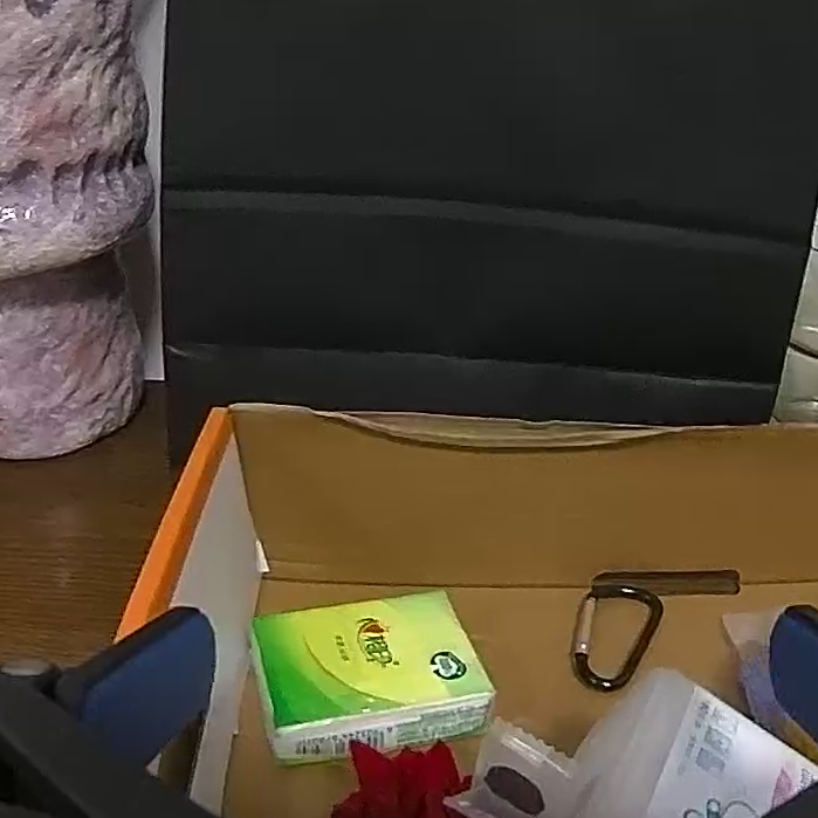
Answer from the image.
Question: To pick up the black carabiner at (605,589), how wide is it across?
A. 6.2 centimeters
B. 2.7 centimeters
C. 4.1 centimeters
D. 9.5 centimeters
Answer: B

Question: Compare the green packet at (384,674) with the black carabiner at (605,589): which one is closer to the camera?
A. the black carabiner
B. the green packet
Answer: B

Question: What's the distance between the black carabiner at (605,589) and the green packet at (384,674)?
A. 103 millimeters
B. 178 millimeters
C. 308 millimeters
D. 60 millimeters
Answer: A

